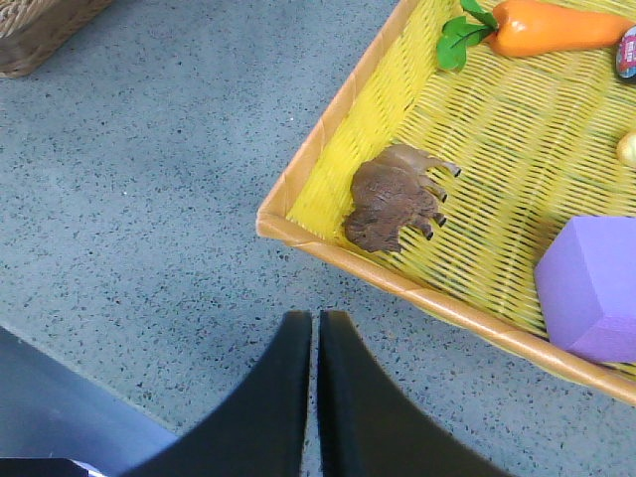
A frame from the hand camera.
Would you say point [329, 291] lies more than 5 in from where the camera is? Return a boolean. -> True
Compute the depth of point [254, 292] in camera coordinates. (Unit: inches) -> Looks like 12 in.
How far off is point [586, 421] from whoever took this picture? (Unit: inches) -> Maybe 11 in.
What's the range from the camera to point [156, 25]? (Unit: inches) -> Roughly 16 in.
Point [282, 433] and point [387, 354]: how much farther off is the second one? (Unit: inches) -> It's 9 in deeper.
